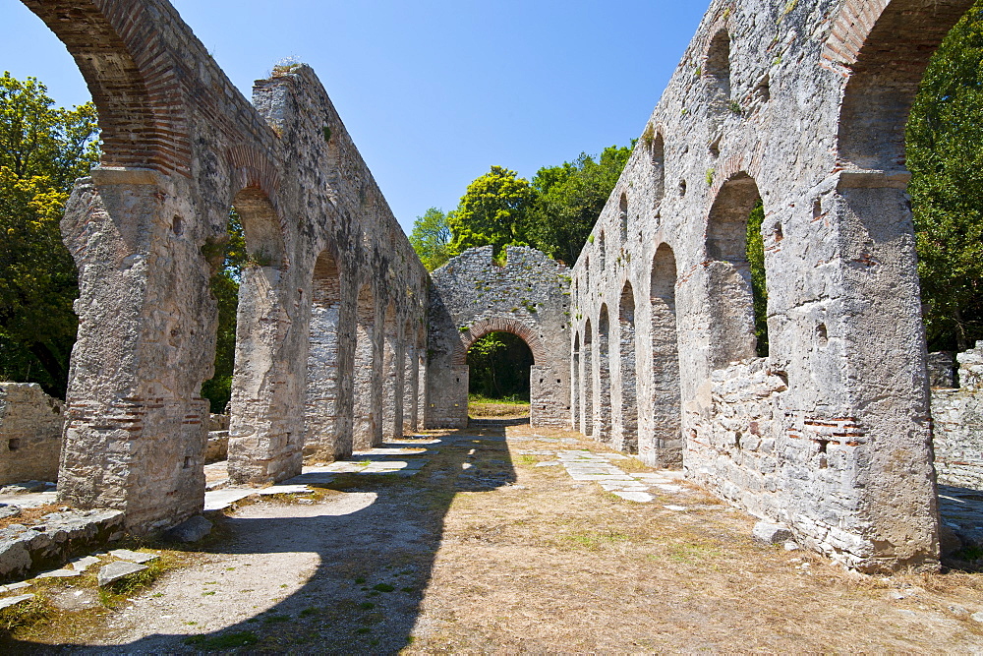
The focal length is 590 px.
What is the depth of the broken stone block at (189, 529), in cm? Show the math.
Opposite edges: (171, 540), (208, 520)
Actual size ≈ 35.9 cm
Apparent size = √((208 − 171)² + (540 − 520)²) = 42 px
Distance from the camera = focal length × actual size / apparent size = 590 × 35.9 / 42 = 504.3 cm
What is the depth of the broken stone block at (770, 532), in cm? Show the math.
Opposite edges: (751, 531), (793, 536)
Actual size ≈ 36.4 cm
Apparent size = √((793 − 751)² + (536 − 531)²) = 42 px
Distance from the camera = focal length × actual size / apparent size = 590 × 36.4 / 42 = 511.3 cm
